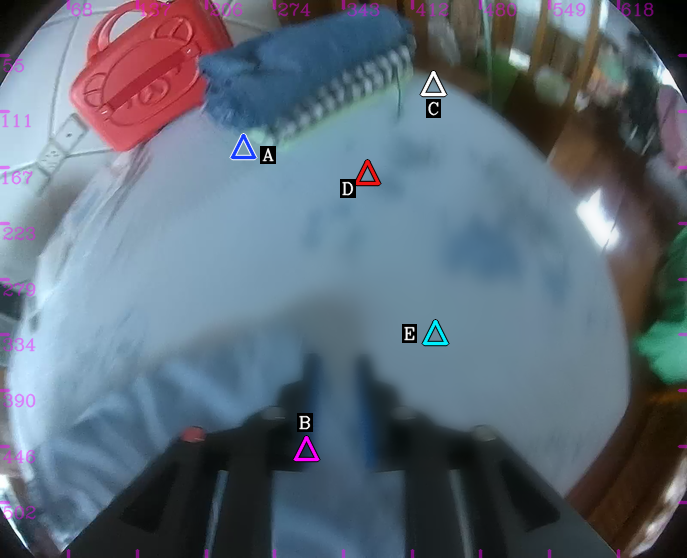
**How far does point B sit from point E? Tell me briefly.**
About 13.0 cm.

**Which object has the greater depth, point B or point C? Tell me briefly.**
Probably point C.

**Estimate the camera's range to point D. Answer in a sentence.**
It's about 22.6 cm away.

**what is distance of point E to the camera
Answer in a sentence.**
The camera is 17.4 cm from point E.

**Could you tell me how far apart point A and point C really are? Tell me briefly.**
Around 27.7 cm.

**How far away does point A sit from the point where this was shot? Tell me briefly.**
Maybe 27.0 cm.

